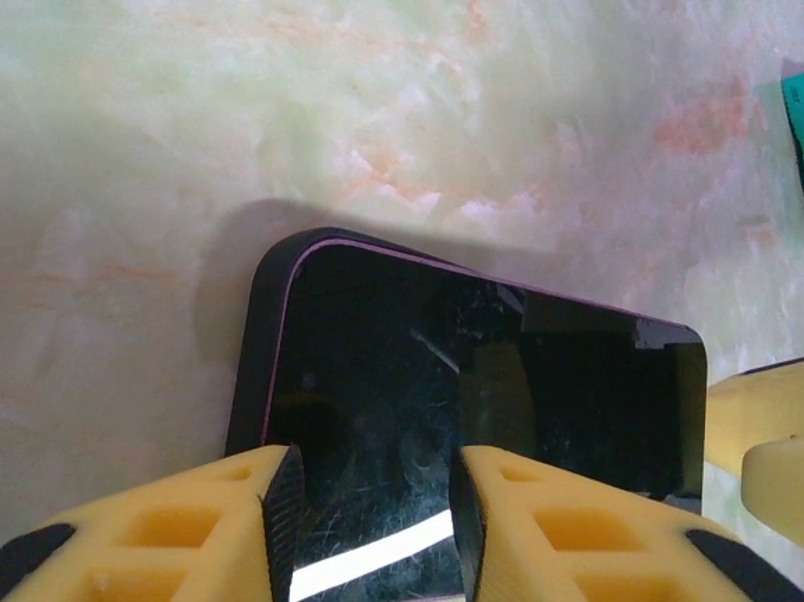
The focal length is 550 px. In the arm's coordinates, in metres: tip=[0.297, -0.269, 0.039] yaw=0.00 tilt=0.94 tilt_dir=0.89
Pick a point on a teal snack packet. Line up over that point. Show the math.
Teal snack packet: pixel (799, 89)
Where the gripper would land: (332, 430)
Offset right in the picture ~ 0.395 m
Offset up in the picture ~ 0.202 m
Picture right, in the arm's axes = (cos(yaw), sin(yaw)) = (cos(0.00), sin(0.00)) = (1.000, 0.000)
Picture up, in the arm's axes = (-sin(yaw), cos(yaw)) = (0.000, 1.000)
Move = offset right * picture right + offset up * picture up = 0.395 * (1.000, 0.000) + 0.202 * (0.000, 1.000) = (0.395, 0.202) m
Goal = tip + move = (0.297, -0.269) + (0.395, 0.202) = (0.692, -0.067) m
Length of the move = sqrt(0.395**2 + 0.202**2) = 0.444 m
Lined up to begin with (within 0.02 m)? 0.444 >= 0.02, so no
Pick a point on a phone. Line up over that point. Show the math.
Phone: pixel (390, 357)
Where the gripper would land: (332, 430)
Offset right in the picture ~ 0.014 m
Offset up in the picture ~ 0.014 m
Picture right, in the arm's axes = (cos(yaw), sin(yaw)) = (cos(0.00), sin(0.00)) = (1.000, 0.000)
Picture up, in the arm's axes = (-sin(yaw), cos(yaw)) = (0.000, 1.000)
Move = offset right * picture right + offset up * picture up = 0.014 * (1.000, 0.000) + 0.014 * (0.000, 1.000) = (0.014, 0.014) m
Goal = tip + move = (0.297, -0.269) + (0.014, 0.014) = (0.311, -0.255) m
Length of the move = sqrt(0.014**2 + 0.014**2) = 0.01980 m
Lined up to begin with (within 0.02 m)? 0.01980 < 0.02, so yes
